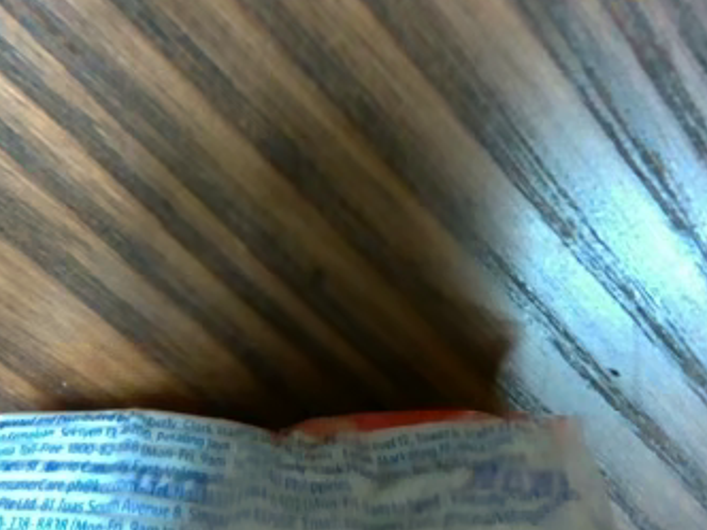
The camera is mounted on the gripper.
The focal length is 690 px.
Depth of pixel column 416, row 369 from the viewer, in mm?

85mm.

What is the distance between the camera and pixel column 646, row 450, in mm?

97mm.

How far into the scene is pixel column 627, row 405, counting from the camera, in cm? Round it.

9cm.

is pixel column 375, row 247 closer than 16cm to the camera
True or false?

True.

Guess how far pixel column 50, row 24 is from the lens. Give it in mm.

58mm.

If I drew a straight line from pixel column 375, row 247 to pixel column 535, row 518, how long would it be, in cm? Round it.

3cm.

